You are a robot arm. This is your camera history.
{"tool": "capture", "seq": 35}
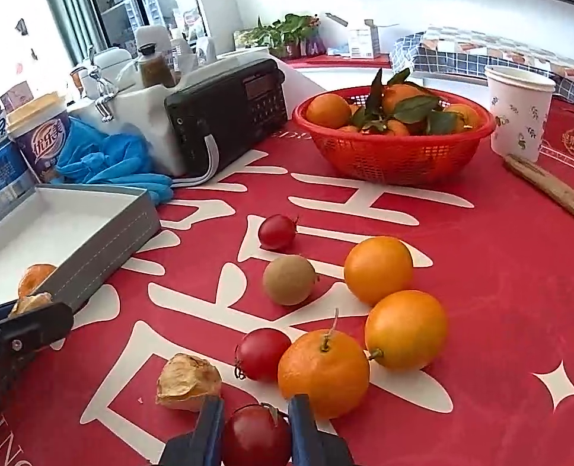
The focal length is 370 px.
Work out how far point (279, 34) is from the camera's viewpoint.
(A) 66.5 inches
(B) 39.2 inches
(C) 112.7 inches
(A)
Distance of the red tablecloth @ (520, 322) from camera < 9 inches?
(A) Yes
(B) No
(A)
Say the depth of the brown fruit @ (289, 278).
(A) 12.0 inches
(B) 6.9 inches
(B)
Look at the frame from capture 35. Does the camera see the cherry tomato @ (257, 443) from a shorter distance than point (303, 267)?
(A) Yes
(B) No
(A)
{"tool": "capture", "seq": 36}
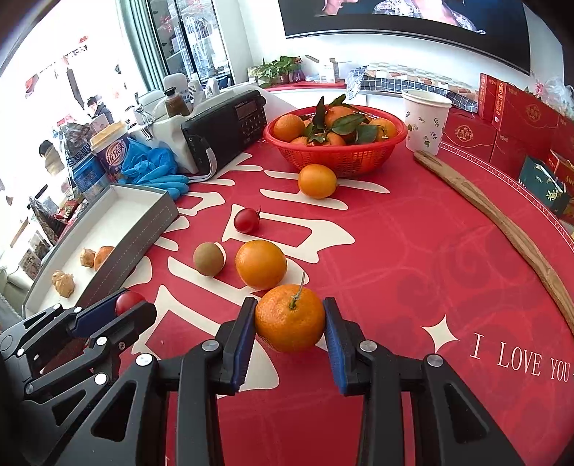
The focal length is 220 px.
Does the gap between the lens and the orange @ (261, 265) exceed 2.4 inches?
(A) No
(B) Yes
(B)
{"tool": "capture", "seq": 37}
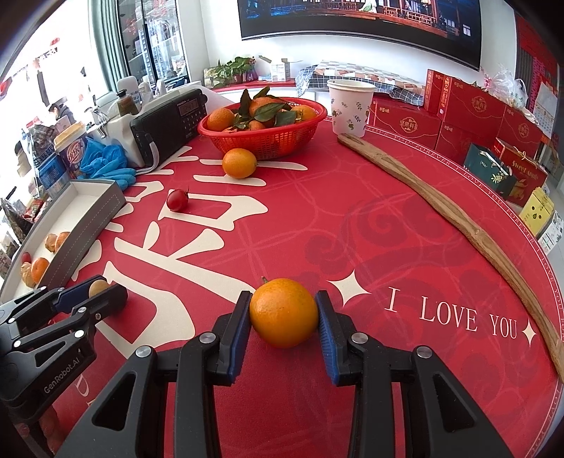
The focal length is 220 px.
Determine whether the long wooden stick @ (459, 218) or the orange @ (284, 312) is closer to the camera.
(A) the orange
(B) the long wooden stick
(A)
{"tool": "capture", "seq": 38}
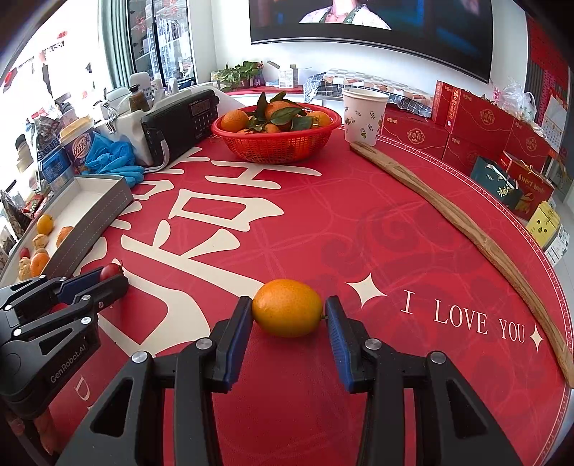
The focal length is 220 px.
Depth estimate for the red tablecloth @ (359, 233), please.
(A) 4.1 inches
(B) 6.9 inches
(B)
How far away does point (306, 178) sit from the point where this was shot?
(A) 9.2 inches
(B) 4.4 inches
(A)
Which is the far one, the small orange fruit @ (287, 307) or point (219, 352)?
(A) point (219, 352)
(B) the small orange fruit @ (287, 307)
(B)
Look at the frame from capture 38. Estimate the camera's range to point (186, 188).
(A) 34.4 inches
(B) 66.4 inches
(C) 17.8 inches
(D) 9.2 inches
(D)
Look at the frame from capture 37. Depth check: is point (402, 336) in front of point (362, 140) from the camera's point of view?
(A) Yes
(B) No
(A)
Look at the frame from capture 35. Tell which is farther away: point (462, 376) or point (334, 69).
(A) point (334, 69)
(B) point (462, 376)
(A)
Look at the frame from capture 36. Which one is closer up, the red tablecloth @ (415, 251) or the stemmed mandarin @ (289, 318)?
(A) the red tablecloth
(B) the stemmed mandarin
(B)
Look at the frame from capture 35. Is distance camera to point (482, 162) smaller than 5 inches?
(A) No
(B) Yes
(A)
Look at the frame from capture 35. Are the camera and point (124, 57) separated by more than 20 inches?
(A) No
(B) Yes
(A)
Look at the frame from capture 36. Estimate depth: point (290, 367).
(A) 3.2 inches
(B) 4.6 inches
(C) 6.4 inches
(B)
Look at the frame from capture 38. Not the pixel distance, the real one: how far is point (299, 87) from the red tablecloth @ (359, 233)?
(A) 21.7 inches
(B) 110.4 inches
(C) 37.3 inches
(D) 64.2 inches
(D)
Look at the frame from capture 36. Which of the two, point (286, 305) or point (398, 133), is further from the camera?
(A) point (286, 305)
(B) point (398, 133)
(B)
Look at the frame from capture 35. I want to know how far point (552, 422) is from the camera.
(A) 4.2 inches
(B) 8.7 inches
(A)
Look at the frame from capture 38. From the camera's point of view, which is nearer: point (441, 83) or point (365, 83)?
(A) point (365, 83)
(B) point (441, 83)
(B)
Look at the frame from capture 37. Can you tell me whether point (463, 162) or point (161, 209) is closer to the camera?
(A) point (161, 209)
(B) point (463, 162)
(A)
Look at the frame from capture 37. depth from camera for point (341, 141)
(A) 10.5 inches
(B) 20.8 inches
(A)
